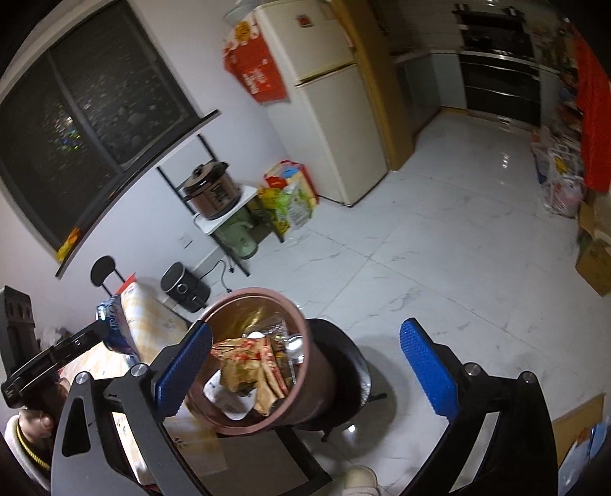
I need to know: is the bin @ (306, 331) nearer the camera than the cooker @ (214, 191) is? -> yes
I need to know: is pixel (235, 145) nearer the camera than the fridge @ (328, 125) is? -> no
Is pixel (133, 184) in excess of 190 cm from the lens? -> no
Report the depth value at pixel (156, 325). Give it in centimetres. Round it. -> Around 48 cm.
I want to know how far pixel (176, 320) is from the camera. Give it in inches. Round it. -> Somewhere near 24 in.
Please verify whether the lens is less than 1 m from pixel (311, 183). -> no
